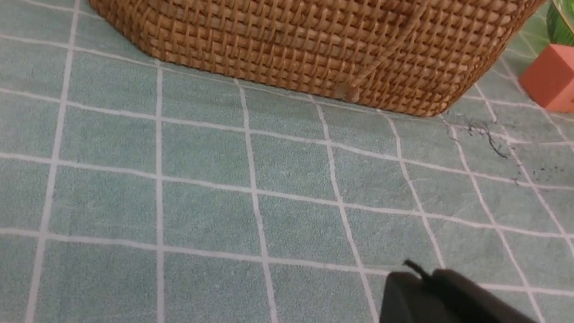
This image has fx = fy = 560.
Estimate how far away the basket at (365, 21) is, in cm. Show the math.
Actual span ≈ 22.6 cm
Edges: (115, 27), (520, 27)
Span in the image = 520 - 115 = 405 px
Depth = focal length · actual span / span in the image = 560 · 22.6 / 405 = 31.2 cm
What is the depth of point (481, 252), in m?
0.288
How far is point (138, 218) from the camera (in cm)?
23.4
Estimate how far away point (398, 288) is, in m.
0.107
